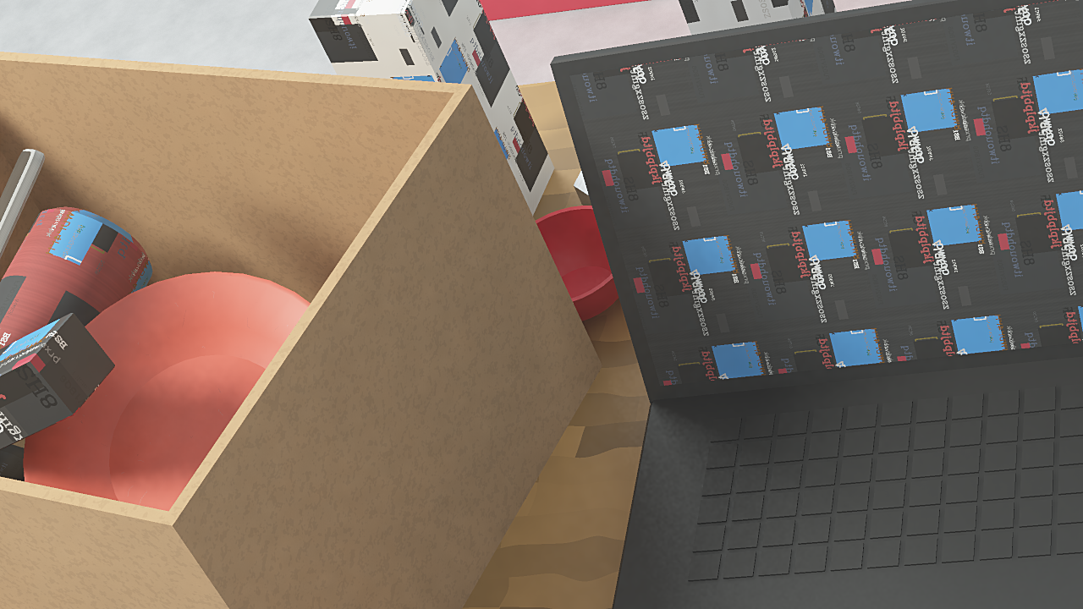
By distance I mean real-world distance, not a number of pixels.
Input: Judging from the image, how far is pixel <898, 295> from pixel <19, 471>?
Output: about 1.8 ft
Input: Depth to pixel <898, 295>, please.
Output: about 4.1 ft
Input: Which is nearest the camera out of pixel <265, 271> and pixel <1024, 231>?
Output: pixel <1024, 231>
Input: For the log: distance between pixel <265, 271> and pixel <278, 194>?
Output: about 0.3 ft
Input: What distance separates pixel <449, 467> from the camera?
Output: about 4.1 ft
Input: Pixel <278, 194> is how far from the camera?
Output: about 4.5 ft
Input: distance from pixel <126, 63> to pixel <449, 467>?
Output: about 1.0 ft
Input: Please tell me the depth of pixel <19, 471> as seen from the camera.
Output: about 4.6 ft
